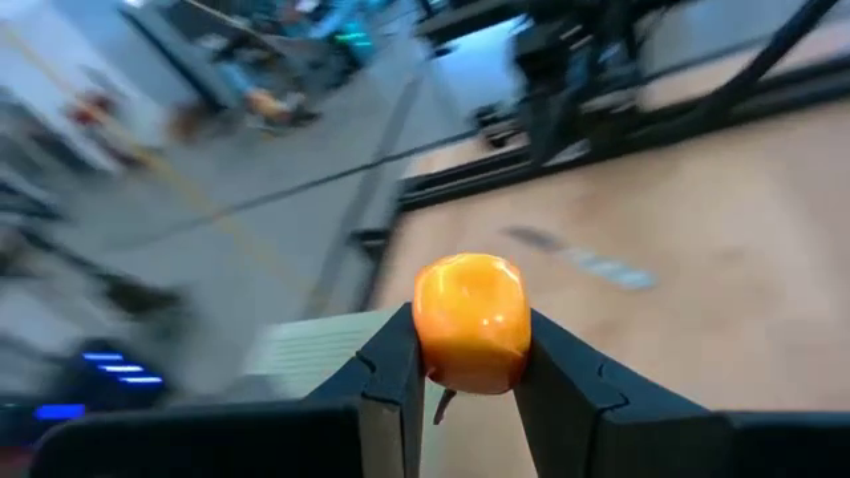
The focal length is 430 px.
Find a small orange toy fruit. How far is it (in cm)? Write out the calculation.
Pixel: (470, 303)
Endpoints: (472, 254), (472, 392)
Span in pixels = 392 - 254 = 138 px
Physical span ~ 2.9 cm
Depth = focal length * physical span / span in pixels = 430 * 2.9 / 138 = 9.0 cm
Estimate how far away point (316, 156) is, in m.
3.72
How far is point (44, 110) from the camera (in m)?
4.26
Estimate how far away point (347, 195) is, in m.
2.94
